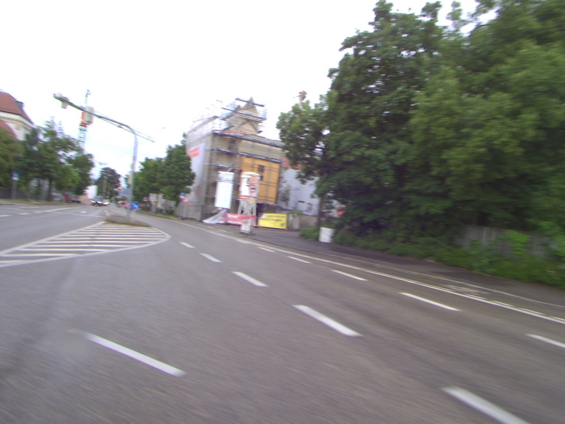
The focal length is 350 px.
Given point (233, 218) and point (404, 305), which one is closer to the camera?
point (404, 305)

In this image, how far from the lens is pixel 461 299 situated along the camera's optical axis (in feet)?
30.4

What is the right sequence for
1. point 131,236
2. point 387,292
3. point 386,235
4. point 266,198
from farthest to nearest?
point 266,198 > point 386,235 > point 131,236 > point 387,292

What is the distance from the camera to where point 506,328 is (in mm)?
6737

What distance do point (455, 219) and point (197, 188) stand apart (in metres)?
37.7

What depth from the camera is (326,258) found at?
53.6 ft

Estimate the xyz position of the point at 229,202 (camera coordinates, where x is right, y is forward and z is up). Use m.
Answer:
(-6.59, 43.12, 1.14)

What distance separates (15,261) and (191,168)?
133 feet

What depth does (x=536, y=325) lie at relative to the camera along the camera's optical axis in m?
7.22

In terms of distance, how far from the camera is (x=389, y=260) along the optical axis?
1766 cm

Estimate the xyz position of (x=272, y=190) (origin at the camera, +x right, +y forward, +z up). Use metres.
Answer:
(-1.47, 49.02, 2.86)

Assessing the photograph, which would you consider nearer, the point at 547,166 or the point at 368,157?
the point at 547,166

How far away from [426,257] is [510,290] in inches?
272

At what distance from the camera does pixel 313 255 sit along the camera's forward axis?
1647cm

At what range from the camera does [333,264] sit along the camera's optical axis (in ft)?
45.2

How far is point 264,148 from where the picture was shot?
49.8 m

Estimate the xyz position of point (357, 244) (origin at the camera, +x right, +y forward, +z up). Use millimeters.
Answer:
(4937, 22913, -2077)

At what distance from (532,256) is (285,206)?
123ft

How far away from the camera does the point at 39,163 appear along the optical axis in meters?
39.5

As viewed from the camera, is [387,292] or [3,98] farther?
[3,98]

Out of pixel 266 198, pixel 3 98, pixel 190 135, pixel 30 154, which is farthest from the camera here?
pixel 3 98

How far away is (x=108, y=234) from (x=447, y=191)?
15794 mm

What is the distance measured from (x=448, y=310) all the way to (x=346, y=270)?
5004 millimetres
